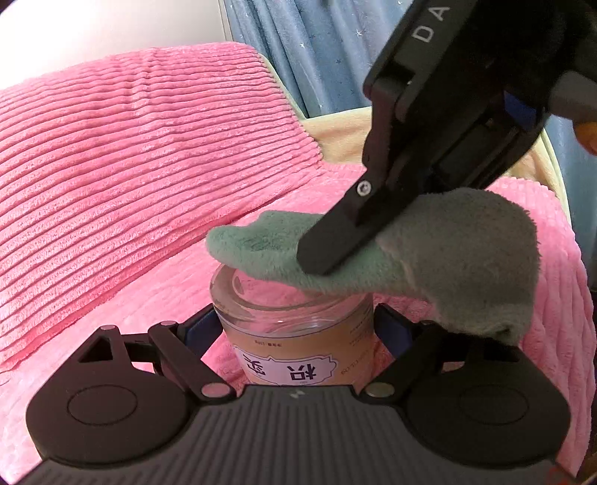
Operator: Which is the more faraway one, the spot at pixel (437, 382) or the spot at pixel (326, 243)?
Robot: Looks like the spot at pixel (326, 243).
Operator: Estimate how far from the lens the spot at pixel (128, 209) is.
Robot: I'd say 14.2 in.
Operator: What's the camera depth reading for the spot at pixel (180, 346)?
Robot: About 3.2 in from the camera.
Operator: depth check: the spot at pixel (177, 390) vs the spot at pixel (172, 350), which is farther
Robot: The spot at pixel (172, 350), by depth.
